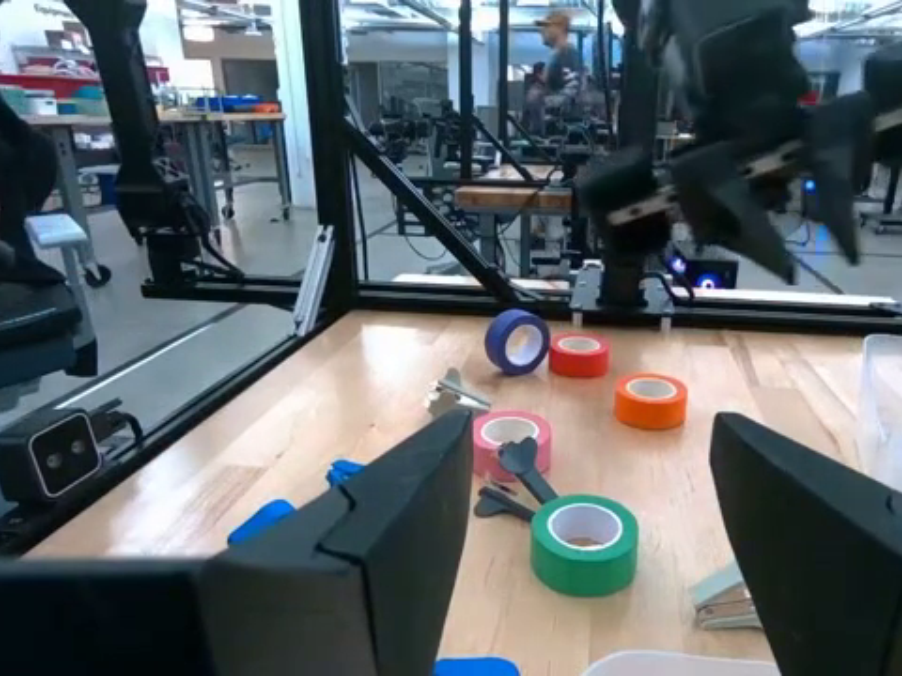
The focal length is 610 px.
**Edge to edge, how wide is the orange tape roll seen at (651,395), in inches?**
2.3 inches

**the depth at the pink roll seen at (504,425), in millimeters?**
461 millimeters

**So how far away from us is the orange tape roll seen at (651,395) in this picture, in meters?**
0.521 meters

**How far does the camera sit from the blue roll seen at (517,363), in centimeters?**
59.6 centimeters

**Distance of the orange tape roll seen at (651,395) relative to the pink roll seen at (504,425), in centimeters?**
13.6 centimeters

